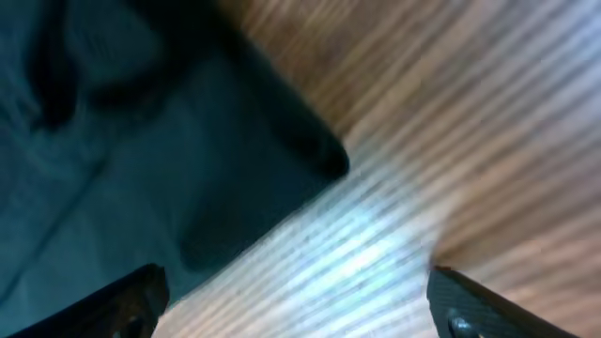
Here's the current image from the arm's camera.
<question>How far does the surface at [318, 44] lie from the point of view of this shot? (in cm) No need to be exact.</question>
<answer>7 centimetres.</answer>
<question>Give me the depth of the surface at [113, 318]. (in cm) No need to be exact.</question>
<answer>7 centimetres.</answer>
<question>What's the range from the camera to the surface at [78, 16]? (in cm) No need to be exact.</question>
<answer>8 centimetres.</answer>
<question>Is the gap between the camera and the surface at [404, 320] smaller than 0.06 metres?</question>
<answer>No.</answer>
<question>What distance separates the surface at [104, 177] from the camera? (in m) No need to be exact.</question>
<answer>0.11 metres.</answer>
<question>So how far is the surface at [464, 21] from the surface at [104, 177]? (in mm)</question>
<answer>121 millimetres.</answer>
